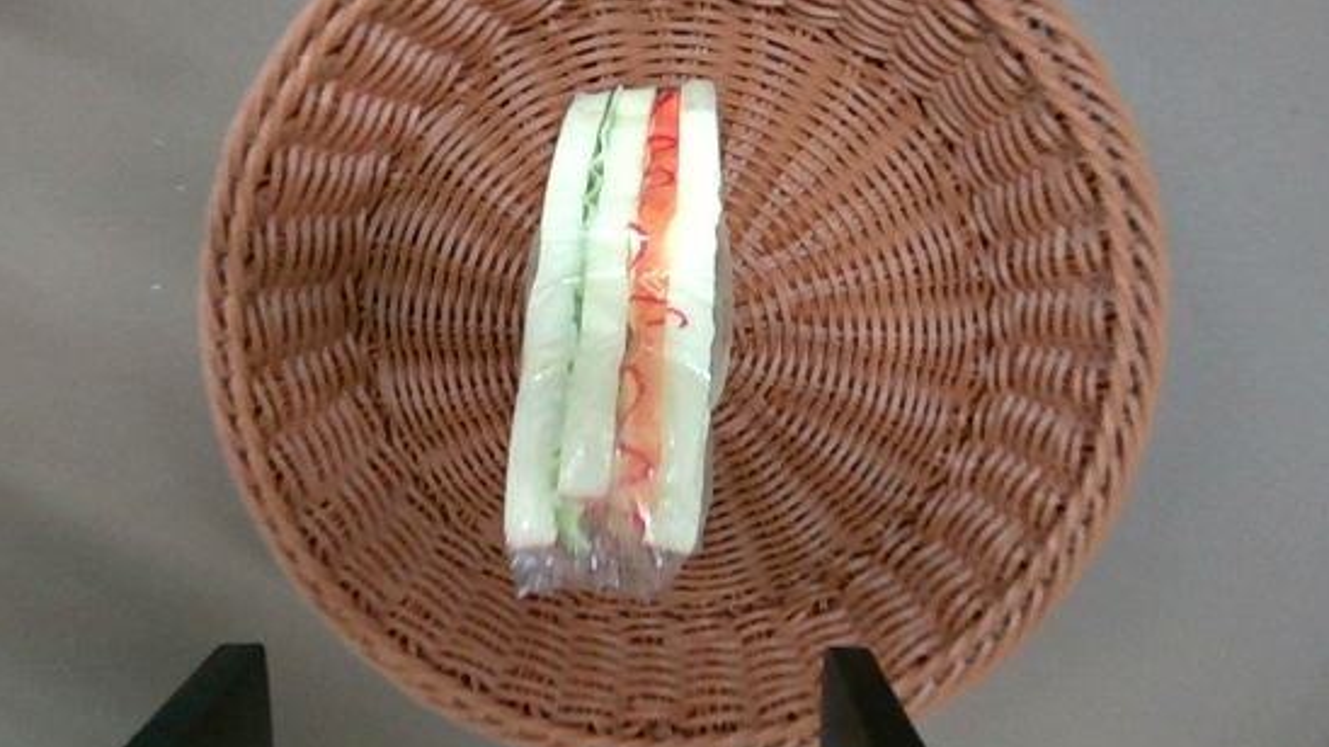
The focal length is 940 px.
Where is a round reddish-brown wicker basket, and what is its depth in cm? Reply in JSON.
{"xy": [934, 323], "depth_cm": 31.9}
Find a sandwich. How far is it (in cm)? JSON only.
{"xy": [622, 343], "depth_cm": 23.8}
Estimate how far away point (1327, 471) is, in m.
0.339
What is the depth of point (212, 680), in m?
0.133
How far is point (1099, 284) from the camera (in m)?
0.279
